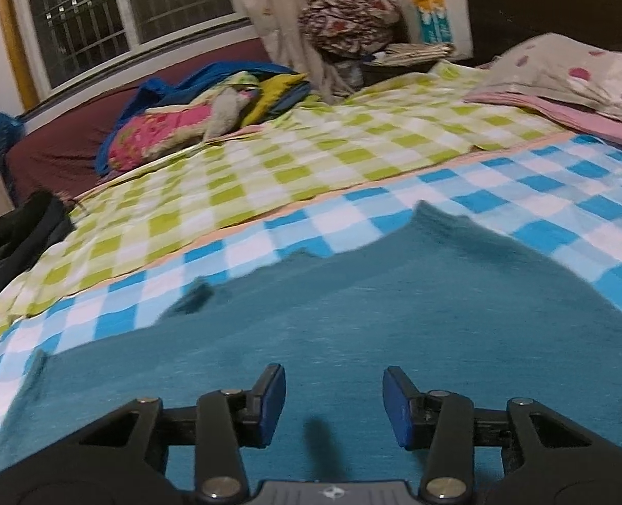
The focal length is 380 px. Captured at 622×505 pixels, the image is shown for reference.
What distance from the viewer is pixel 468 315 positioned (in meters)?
0.224

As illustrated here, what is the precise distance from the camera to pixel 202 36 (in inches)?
70.33

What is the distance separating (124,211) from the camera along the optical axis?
71.1cm

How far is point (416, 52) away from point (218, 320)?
146.7 cm

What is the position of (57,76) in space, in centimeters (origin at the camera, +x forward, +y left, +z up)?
(176.7, 153.2, 109.2)

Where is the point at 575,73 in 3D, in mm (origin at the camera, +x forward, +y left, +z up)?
(574, -516, 377)

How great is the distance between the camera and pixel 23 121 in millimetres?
1649

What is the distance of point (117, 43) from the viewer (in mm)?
1797

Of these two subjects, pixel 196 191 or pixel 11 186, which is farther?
pixel 11 186

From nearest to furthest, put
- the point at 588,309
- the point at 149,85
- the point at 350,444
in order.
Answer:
the point at 350,444 < the point at 588,309 < the point at 149,85

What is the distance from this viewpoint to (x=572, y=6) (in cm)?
74.4

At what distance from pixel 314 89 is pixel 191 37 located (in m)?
0.751

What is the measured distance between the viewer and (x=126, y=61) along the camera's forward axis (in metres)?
1.749

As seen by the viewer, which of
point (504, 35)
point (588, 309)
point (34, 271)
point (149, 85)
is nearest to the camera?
point (588, 309)

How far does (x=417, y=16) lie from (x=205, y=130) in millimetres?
1165

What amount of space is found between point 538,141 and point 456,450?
0.673 m

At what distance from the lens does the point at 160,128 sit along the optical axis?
4.944 ft

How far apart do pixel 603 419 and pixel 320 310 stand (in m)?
0.190

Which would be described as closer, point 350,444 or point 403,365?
point 350,444

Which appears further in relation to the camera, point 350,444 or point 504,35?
point 504,35

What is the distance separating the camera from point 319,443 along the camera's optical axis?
175 mm

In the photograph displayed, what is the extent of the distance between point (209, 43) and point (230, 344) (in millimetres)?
2020

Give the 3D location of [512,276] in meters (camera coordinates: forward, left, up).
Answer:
(0.238, -0.138, -0.014)
